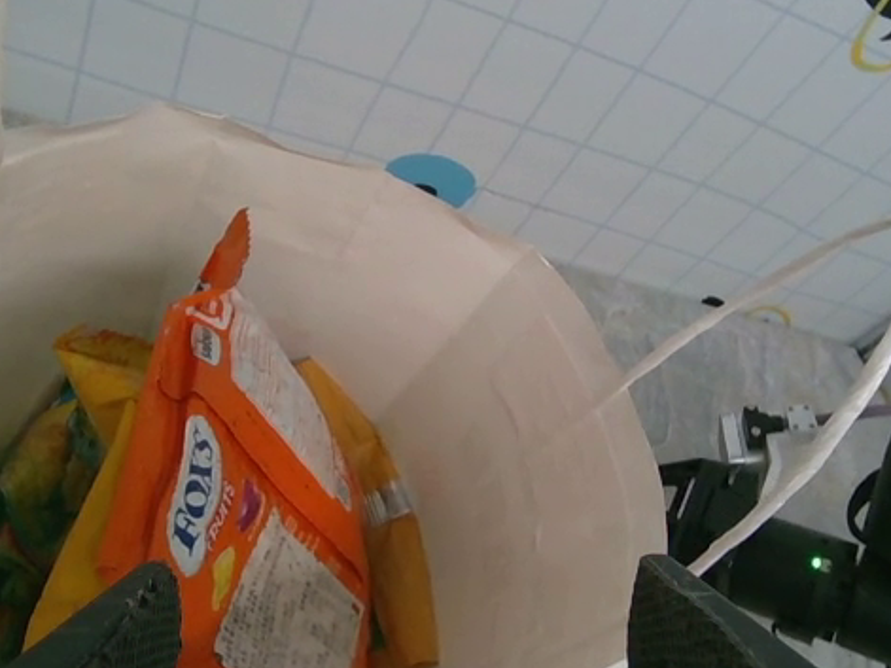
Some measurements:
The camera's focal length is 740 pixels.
required lateral move for the orange packet near x=256, y=517: left
the orange packet near x=256, y=517 forward separation from the fingertips along the approach axis (centimetres): 9.8
